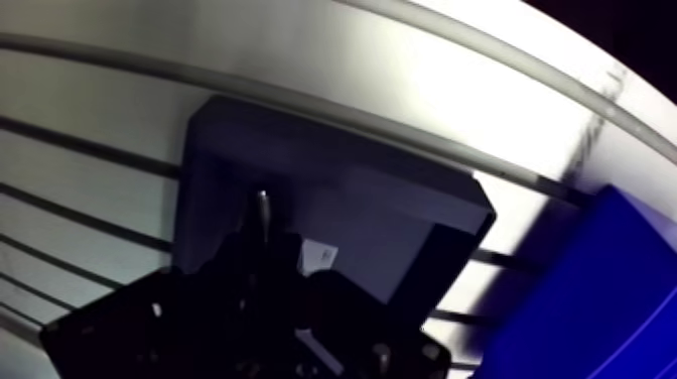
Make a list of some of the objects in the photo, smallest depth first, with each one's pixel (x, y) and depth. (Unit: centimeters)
blue box: [607, 308], 14.4 cm
dark gray box: [403, 226], 18.1 cm

